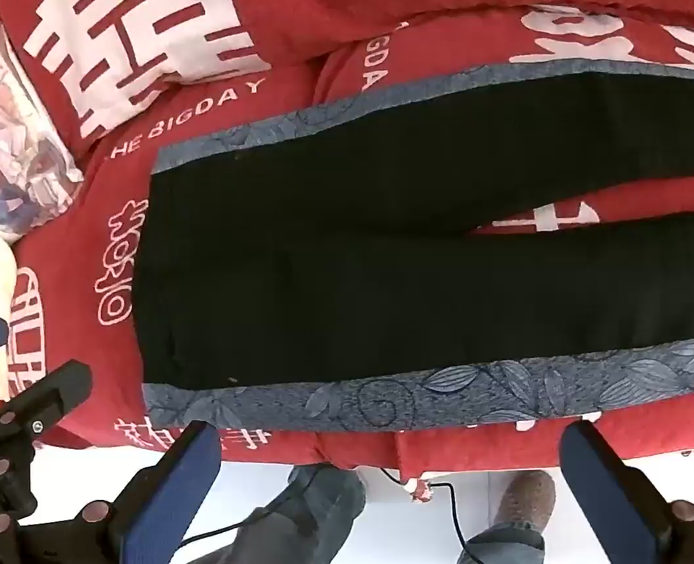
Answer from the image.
Query: Distance of point (300, 55) from the lens?
A. 12.0 inches
B. 19.6 inches
Result: B.
Query: How far away from the viewer does point (586, 8) sit?
A. 25.2 inches
B. 14.4 inches
Result: B.
Query: what depth is point (112, 369) at
A. 5.9 inches
B. 32.6 inches
C. 18.4 inches
D. 10.4 inches
Result: C.
Query: point (372, 174) vs point (207, 76), which is further away
A. point (207, 76)
B. point (372, 174)
Result: A.
Query: Estimate the distance between the camera and point (277, 149).
A. 35.7 inches
B. 17.7 inches
Result: B.
Query: Between point (277, 149) and point (586, 8), how far is it?
A. 35.1 inches
B. 17.5 inches
C. 70.4 inches
Result: B.
Query: Could you estimate how far point (567, 275) is from the camera?
A. 12.1 inches
B. 6.6 inches
Result: A.
